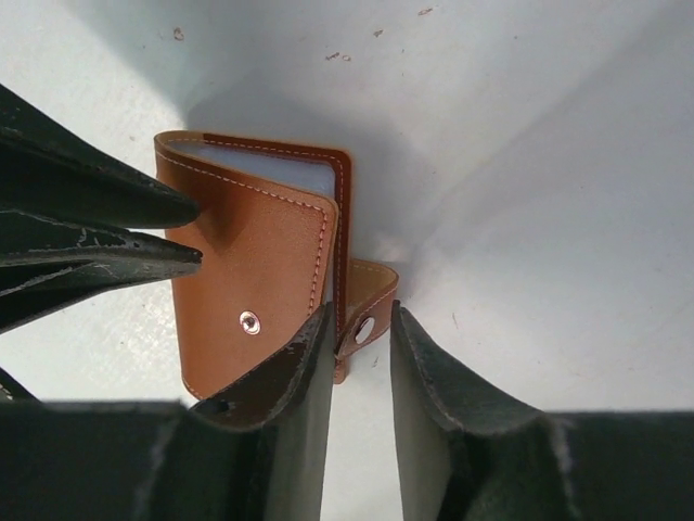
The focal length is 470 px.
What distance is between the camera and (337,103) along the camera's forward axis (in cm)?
15.5

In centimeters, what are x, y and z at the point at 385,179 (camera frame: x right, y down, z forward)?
(1.3, -2.8, 16.2)

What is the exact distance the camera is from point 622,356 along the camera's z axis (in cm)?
16.2

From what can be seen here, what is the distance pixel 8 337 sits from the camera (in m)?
0.277

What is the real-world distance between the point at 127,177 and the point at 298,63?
2.56 inches

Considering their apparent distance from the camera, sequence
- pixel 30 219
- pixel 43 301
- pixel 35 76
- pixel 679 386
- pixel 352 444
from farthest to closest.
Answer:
pixel 352 444, pixel 35 76, pixel 679 386, pixel 43 301, pixel 30 219

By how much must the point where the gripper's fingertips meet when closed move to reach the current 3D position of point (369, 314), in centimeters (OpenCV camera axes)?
(0.4, 0.2, 1.9)

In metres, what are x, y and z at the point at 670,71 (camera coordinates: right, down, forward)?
(0.088, -0.051, 0.122)

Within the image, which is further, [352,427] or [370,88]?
[352,427]

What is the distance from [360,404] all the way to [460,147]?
12.3cm

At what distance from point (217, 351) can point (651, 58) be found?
169 mm

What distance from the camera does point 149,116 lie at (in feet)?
0.593

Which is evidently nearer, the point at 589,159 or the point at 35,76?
the point at 589,159

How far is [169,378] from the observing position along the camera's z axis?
24.7 centimetres

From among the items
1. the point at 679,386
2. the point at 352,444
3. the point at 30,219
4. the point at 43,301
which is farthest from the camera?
the point at 352,444

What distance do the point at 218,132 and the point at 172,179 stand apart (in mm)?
26

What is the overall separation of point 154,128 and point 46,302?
0.078m

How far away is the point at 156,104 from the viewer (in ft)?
0.582

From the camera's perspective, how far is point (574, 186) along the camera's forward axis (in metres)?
0.143

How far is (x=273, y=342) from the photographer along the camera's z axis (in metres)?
0.164

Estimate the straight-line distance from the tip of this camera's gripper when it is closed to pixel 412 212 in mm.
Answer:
41

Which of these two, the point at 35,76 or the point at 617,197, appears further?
the point at 35,76

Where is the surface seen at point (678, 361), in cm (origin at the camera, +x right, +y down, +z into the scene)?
(11.5, 3.5, 15.6)

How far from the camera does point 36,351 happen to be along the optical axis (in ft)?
0.899

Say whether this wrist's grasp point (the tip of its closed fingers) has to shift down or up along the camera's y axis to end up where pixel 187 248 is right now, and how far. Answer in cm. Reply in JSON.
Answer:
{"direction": "up", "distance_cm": 2.1}

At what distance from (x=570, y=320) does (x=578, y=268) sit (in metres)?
0.021

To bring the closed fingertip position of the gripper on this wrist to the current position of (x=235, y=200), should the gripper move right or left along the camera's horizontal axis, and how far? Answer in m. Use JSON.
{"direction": "left", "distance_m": 0.040}
